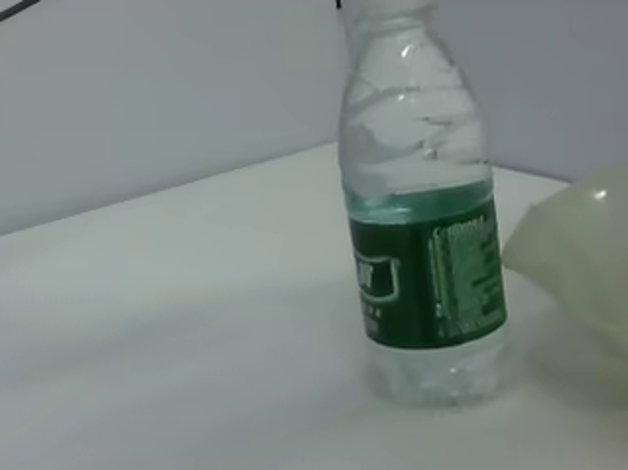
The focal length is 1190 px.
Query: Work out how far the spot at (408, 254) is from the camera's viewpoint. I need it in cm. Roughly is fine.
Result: 47 cm
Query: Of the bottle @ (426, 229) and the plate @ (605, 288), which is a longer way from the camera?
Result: The plate
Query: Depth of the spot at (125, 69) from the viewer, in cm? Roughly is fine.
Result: 89 cm
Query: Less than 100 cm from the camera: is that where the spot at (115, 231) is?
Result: Yes
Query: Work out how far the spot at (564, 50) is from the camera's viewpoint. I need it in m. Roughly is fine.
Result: 0.74 m
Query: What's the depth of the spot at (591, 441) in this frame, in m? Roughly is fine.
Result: 0.45 m
